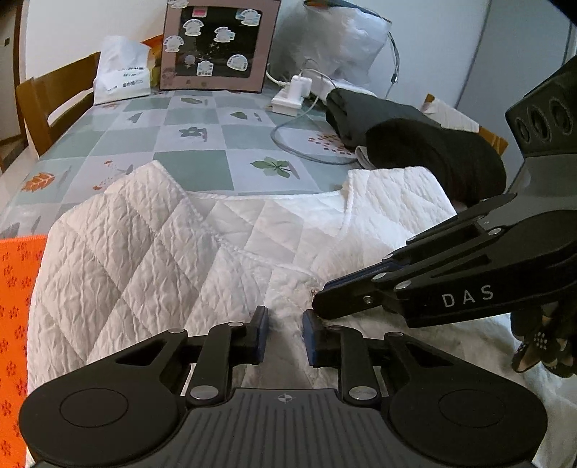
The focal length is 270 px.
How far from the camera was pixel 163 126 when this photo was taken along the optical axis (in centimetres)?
37.3

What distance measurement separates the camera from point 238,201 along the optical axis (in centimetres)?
24.3

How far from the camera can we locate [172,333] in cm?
9.5

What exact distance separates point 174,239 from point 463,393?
167 mm

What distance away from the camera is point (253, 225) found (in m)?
0.226

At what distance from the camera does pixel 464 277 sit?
0.080 m

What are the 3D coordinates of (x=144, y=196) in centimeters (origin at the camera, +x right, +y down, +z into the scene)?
(-9.6, -3.6, 16.2)

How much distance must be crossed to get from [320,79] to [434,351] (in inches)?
23.75

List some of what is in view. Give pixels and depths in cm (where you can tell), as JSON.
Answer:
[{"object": "white power strip", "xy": [288, 97], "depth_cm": 48.7}, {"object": "white quilted jacket", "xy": [144, 234], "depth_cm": 15.1}, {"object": "tissue pack", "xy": [122, 72], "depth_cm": 43.5}, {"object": "orange mat", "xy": [14, 324]}, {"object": "checked table", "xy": [190, 169], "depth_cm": 29.1}]

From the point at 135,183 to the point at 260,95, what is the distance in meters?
0.553

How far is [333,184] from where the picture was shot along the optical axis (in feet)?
1.074

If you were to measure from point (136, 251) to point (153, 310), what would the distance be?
38mm

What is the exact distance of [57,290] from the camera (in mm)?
104

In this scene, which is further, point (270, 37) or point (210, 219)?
point (270, 37)

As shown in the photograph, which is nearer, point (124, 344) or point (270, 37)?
point (124, 344)

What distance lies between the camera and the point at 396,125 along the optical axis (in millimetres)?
301

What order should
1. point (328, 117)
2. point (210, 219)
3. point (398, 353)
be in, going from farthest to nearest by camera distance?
point (328, 117), point (210, 219), point (398, 353)

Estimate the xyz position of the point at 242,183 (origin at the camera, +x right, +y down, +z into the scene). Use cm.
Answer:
(-4.7, -7.1, 28.7)
